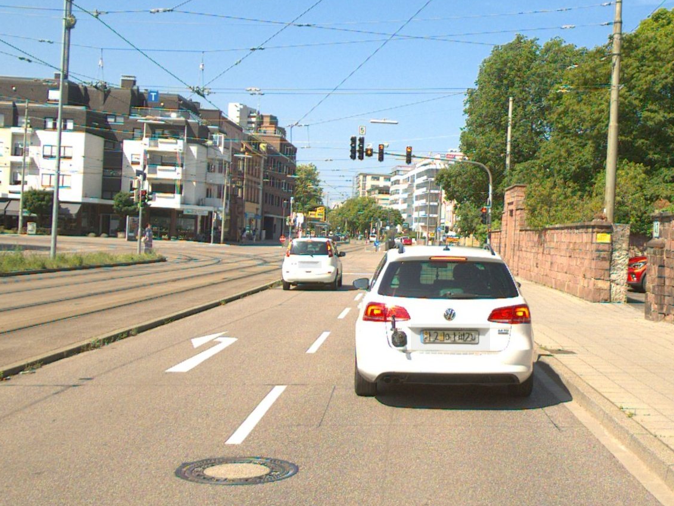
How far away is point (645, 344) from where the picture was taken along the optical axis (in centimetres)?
1327

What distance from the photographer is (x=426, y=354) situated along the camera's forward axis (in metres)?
8.31

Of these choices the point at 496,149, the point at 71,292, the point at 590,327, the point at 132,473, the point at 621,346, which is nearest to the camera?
the point at 132,473

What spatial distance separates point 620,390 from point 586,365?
188cm

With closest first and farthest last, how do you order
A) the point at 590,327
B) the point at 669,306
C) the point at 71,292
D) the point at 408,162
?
the point at 590,327
the point at 669,306
the point at 71,292
the point at 408,162

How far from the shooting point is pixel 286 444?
734cm

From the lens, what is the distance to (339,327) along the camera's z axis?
55.9 ft

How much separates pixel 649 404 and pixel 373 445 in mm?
2599

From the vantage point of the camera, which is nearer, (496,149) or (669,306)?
(669,306)

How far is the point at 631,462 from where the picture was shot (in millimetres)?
6562

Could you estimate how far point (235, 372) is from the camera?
1127cm

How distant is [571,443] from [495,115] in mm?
54873

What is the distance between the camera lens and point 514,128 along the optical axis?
57756mm

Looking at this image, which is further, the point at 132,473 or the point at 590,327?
the point at 590,327

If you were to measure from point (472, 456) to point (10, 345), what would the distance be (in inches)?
313

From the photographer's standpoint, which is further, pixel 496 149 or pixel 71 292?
pixel 496 149

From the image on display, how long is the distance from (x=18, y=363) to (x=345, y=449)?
223 inches

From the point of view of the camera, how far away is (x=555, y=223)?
31649 mm

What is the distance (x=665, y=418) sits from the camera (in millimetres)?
7581

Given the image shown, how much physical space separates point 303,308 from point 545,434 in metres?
14.3

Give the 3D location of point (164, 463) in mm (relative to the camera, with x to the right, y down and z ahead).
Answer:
(-1164, 1367, 6717)

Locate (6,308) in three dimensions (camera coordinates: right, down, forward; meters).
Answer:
(-6.13, 0.98, 18.66)

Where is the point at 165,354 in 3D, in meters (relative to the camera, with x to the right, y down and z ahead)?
(-2.27, 1.28, 13.09)
